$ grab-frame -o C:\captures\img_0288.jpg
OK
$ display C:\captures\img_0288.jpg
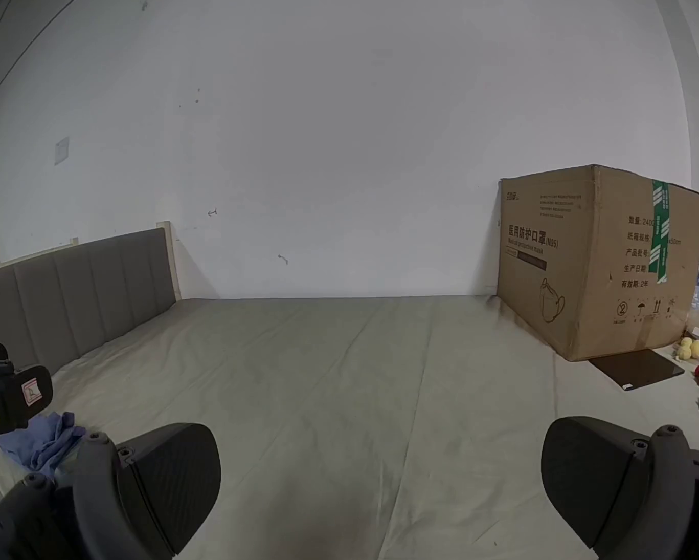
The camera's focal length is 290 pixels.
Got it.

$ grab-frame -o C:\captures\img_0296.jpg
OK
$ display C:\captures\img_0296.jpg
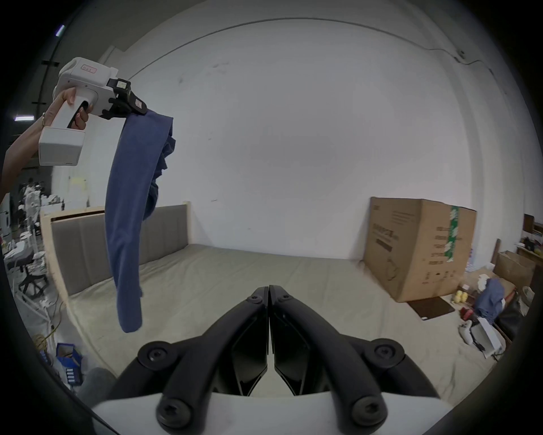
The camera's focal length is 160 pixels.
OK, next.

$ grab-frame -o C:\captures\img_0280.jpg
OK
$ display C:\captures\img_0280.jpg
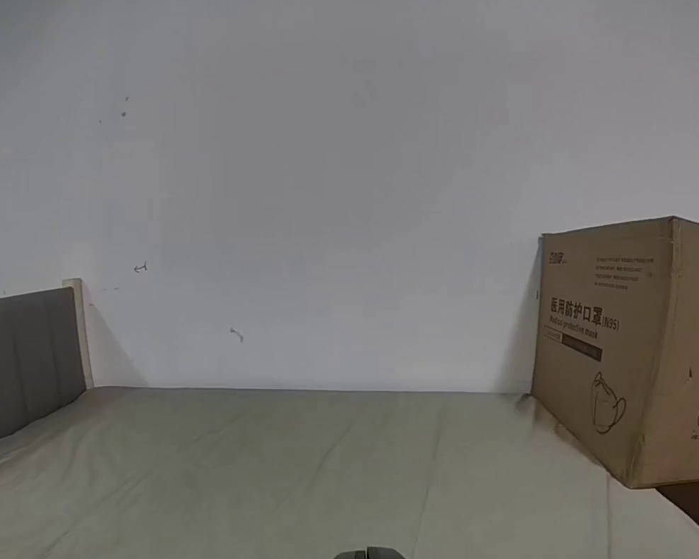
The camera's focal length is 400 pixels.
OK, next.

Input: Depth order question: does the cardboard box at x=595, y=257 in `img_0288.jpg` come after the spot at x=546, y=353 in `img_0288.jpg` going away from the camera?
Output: Nope.
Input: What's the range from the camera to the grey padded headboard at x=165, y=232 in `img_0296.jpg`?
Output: The depth is 103.5 cm.
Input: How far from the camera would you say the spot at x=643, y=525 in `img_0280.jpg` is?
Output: Roughly 42.5 cm.
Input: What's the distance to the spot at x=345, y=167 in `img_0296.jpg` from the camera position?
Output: The spot at x=345, y=167 in `img_0296.jpg` sits about 107.4 cm away.
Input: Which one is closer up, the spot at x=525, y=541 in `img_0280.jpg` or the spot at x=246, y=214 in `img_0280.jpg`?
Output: The spot at x=525, y=541 in `img_0280.jpg` is closest.
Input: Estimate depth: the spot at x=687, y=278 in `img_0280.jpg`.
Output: The depth is 52.5 cm.
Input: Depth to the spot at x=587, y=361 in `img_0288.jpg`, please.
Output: I'd estimate 56.1 cm.
